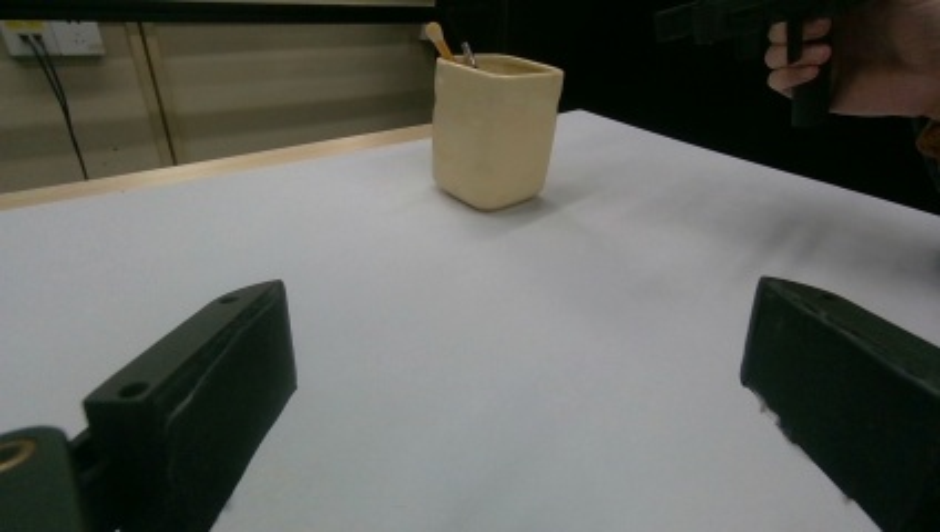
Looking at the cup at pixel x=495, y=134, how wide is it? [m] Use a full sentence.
The real width of the cup at pixel x=495, y=134 is roughly 0.098 metres.
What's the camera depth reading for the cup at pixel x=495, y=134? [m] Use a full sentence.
The camera sees the cup at pixel x=495, y=134 at a depth of 0.360 metres.
